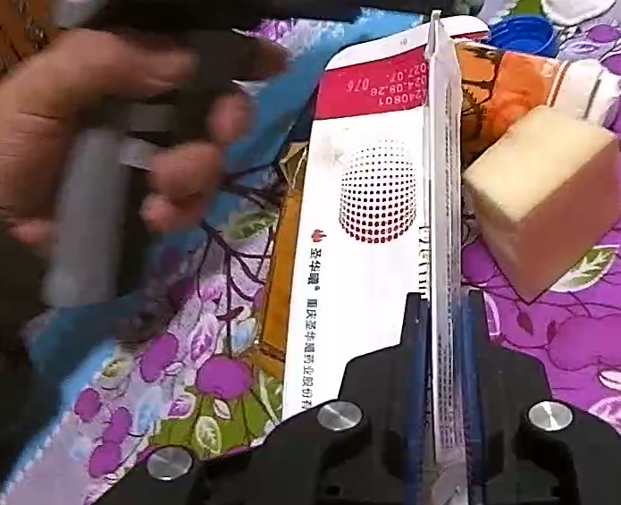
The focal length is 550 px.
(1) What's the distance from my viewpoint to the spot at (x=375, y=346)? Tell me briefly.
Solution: Estimated at 12.3 cm.
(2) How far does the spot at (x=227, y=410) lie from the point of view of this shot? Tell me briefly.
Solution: Approximately 19.4 cm.
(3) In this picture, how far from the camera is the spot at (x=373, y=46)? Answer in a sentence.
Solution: It's 15.9 cm away.
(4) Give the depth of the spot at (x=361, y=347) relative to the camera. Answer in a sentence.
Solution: It's 12.4 cm away.
